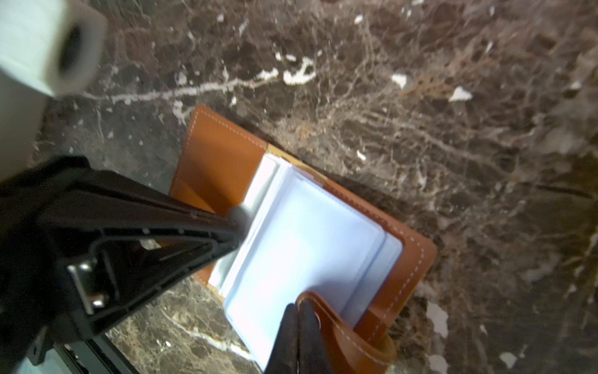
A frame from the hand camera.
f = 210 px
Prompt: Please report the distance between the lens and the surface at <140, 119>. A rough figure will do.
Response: approximately 0.18 m

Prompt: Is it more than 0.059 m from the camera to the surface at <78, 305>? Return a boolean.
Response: true

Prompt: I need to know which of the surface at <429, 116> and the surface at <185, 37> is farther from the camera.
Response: the surface at <185, 37>

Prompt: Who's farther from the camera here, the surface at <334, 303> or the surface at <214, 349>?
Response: the surface at <214, 349>

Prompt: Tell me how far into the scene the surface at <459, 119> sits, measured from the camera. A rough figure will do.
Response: approximately 0.10 m

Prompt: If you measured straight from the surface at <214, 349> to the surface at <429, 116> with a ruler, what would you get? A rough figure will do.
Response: approximately 0.19 m

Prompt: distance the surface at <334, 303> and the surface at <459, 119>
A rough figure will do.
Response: approximately 0.10 m

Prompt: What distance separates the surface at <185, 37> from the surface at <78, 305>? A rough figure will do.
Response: approximately 0.18 m

